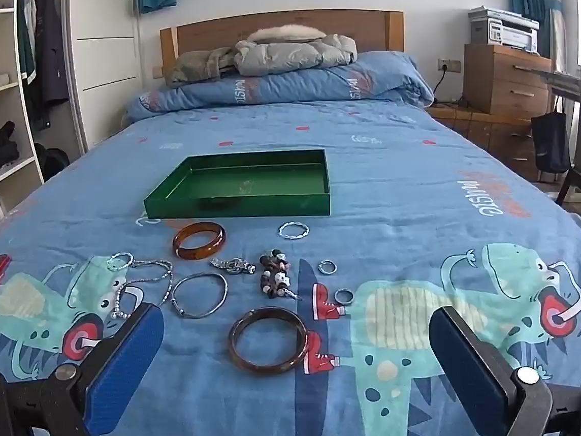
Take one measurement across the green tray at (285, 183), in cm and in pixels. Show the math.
Actual size ≈ 31.4 cm
Edge pixels: (156, 187), (328, 182)
Size in pixels = √((328 − 156)² + (187 − 182)²) = 172 px
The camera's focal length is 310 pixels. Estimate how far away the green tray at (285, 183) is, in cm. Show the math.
Distance = focal length × actual size ÷ size in pixels = 310 × 31.4 ÷ 172 = 56.6 cm
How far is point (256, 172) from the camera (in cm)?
62.2
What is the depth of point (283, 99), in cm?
140.2
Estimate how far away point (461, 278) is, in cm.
32.1
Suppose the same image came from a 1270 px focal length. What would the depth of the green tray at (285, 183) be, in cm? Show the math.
Distance = focal length × actual size ÷ size in pixels = 1270 × 31.4 ÷ 172 = 231.8 cm
